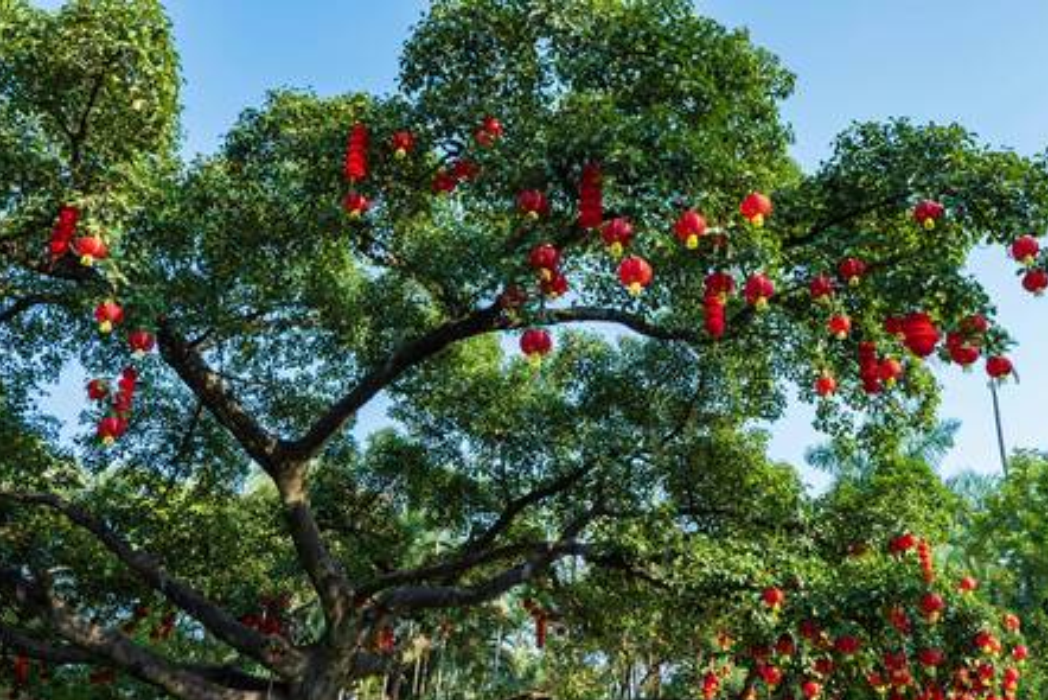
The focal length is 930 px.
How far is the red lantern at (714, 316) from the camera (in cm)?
648.6
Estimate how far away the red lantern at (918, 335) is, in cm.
674.0
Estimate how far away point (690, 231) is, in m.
5.910
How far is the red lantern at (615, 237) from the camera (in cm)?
621.1
